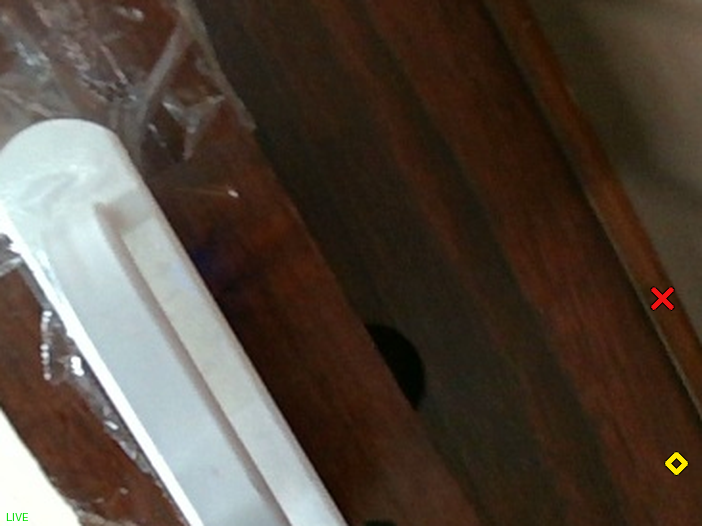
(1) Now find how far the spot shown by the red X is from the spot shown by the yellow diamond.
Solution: 69 millimetres
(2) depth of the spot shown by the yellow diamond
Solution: 302 millimetres
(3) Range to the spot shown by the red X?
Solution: 293 millimetres
